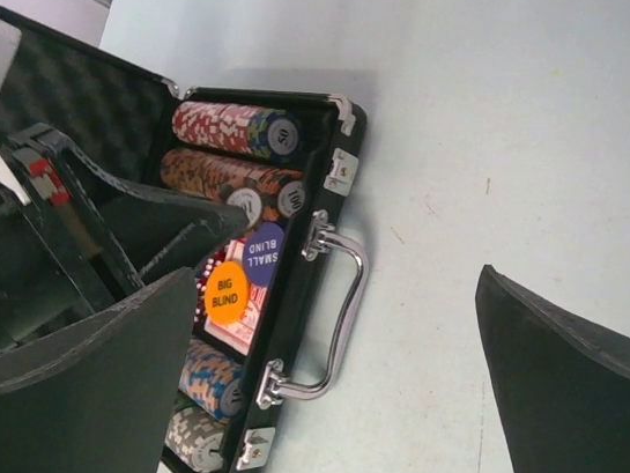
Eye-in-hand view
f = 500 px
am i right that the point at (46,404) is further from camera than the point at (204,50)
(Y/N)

N

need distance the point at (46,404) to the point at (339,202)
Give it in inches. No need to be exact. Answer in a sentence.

Taking depth into account, the point at (46,404) and the point at (339,202) are 11 in apart.

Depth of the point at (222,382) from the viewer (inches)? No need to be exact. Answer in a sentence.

The distance between the lens and the point at (222,382) is 14 in.

